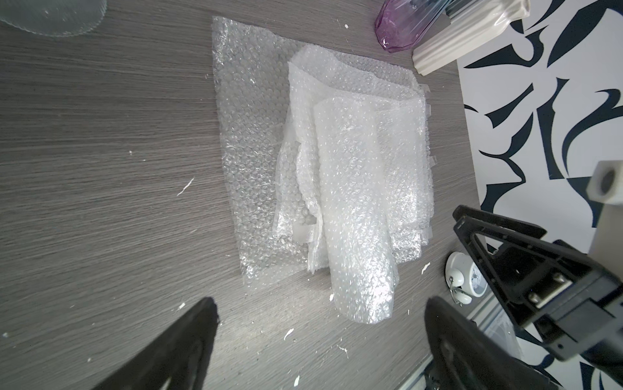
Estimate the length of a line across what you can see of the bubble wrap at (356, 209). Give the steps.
True span: about 8.9 cm
Endpoints: (322, 214), (385, 206)
Span in pixels = sqrt((385 - 322)^2 + (214 - 206)^2) = 64 px
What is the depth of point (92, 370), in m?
0.189
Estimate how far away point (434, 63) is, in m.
0.454
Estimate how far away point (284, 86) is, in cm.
30.8
